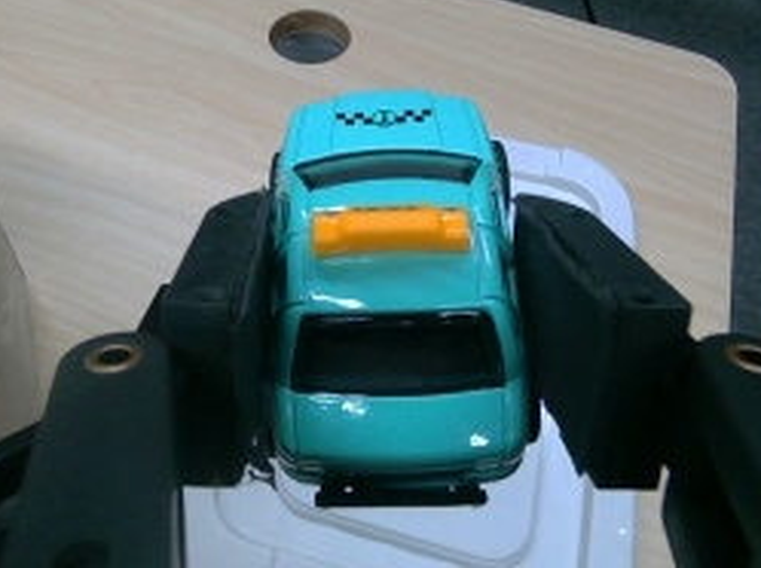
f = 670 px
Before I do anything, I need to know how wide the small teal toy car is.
About 3.1 centimeters

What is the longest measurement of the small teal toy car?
About 6.0 centimeters

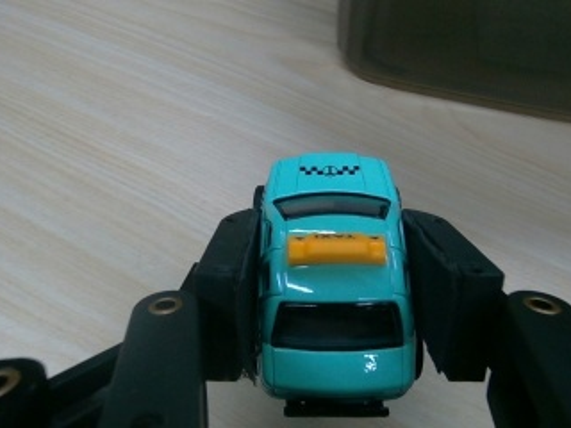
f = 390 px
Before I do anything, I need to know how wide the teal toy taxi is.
About 3.0 centimeters

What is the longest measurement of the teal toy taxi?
About 5.7 centimeters

